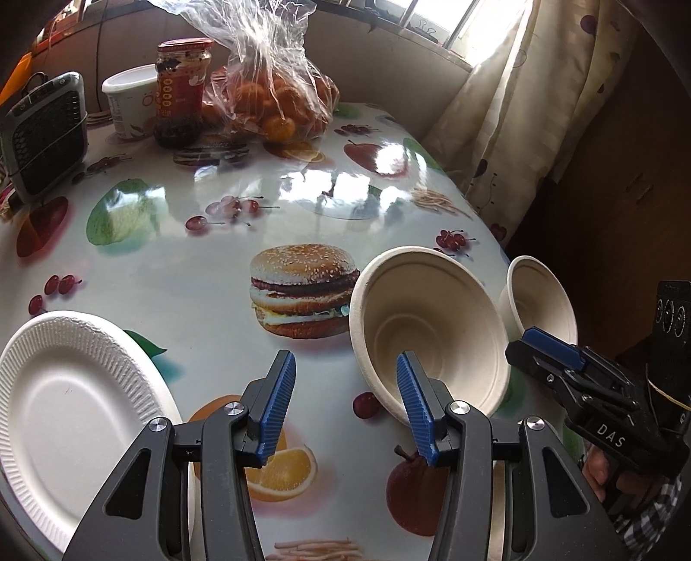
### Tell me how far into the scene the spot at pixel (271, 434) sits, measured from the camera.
The spot at pixel (271, 434) sits about 7.5 cm away.

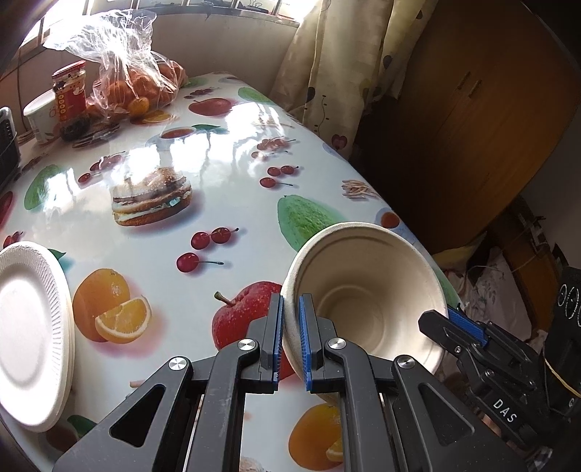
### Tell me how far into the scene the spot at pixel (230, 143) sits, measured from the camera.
The spot at pixel (230, 143) sits about 29.3 cm away.

